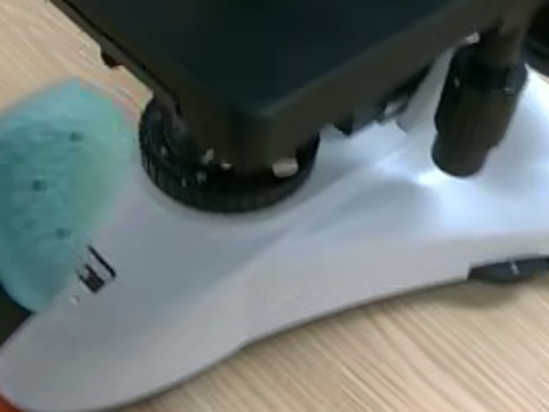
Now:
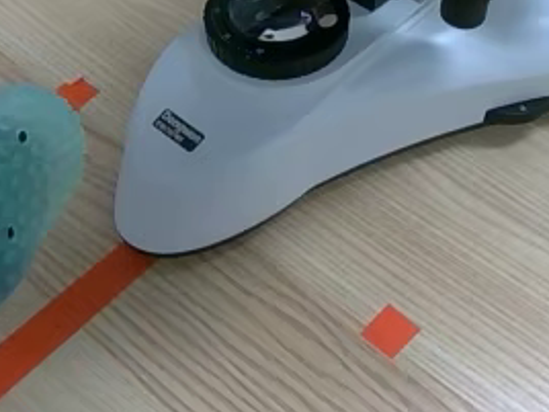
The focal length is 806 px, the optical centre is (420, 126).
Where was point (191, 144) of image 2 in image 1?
[98, 282]
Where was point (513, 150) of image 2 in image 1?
[496, 315]
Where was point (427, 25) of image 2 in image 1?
[412, 162]
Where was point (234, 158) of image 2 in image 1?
[148, 308]
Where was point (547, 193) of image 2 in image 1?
[532, 376]
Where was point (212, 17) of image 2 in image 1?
[148, 125]
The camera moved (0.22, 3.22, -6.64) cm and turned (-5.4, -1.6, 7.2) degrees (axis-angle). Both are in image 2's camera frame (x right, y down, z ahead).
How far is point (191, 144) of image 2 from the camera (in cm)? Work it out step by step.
In image 1: (98, 282)
Lens distortion: small
Without the rotation = (98, 282) rotated by (5.4, 1.6, -7.2) degrees = (145, 240)
Disparity in y = 240 - 144 = 96 px
Pixels from centre = 240 - 126 = 114 px
Depth = (focal length * move down - pixels from centre * move ahead) / disparity = (806 * 3.22 - 114 * (-6.64)) / 96 = (2595.32 - (-756.96)) / 96 = 3352.28 / 96 = 34.9 cm
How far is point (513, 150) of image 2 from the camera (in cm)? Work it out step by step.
In image 1: (496, 315)
Lens distortion: small
Without the rotation = (496, 315) rotated by (5.4, 1.6, -7.2) degrees = (535, 225)
Disparity in y = 225 - 150 = 75 px
Pixels from centre = 225 - 126 = 99 px
Depth = (focal length * move down - pixels from centre * move ahead) / disparity = (806 * 3.22 - 99 * (-6.64)) / 75 = (2595.32 - (-657.36)) / 75 = 3252.68 / 75 = 43.4 cm
